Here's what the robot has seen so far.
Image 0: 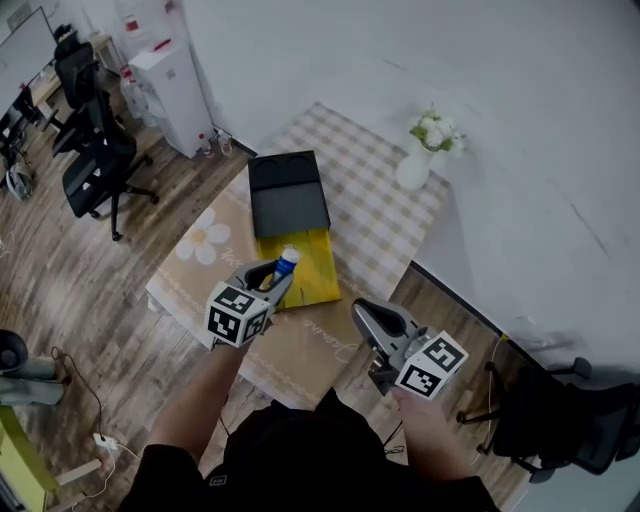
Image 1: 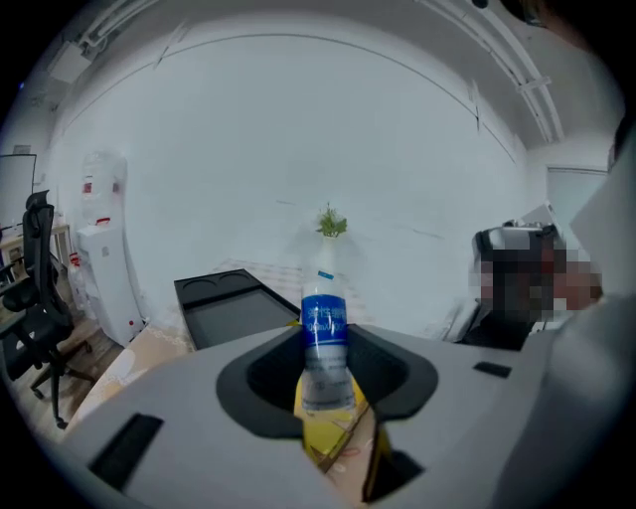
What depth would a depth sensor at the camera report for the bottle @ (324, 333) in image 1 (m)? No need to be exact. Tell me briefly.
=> I'd say 0.10 m.
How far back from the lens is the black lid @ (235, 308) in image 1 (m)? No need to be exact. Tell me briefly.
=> Roughly 0.29 m.
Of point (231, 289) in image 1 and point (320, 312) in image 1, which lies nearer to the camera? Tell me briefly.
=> Point (320, 312) in image 1 is the nearer one.
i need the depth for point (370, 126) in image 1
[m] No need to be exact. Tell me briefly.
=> Roughly 0.60 m.
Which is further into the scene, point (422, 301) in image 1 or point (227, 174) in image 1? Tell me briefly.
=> Point (422, 301) in image 1, I'd say.
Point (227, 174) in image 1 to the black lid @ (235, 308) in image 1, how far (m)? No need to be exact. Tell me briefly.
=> About 0.64 m apart.
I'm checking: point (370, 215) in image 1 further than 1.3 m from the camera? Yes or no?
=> No.
